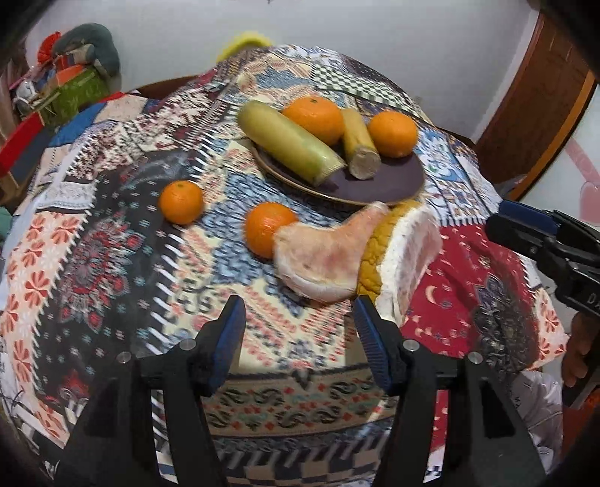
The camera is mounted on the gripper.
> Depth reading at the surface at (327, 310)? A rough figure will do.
14 centimeters.
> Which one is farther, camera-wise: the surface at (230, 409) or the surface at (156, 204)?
The surface at (156, 204).
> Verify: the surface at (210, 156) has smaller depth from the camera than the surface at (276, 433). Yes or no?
No.
